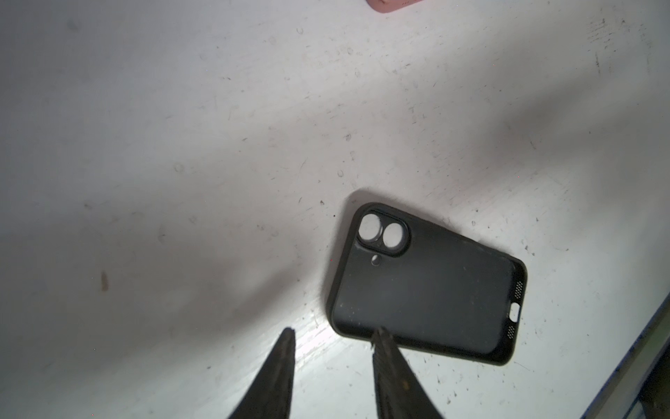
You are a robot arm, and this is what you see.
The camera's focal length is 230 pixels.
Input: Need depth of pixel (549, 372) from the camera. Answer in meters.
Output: 0.197 meters.
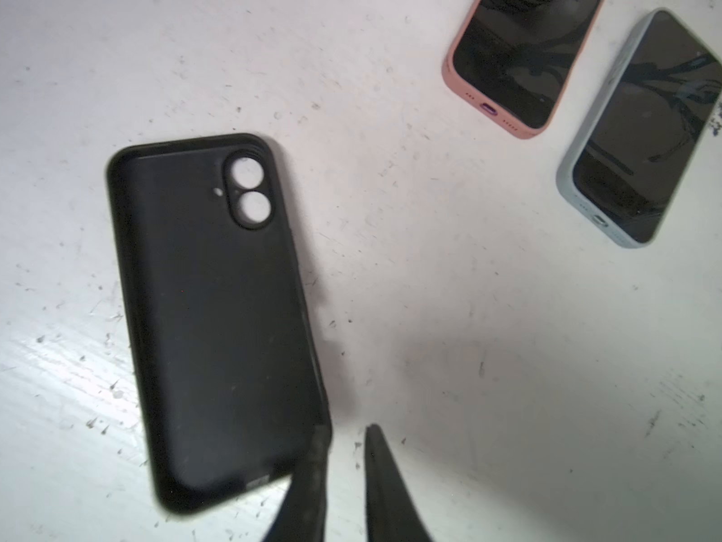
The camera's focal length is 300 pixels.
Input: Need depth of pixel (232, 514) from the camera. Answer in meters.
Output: 0.144 meters.
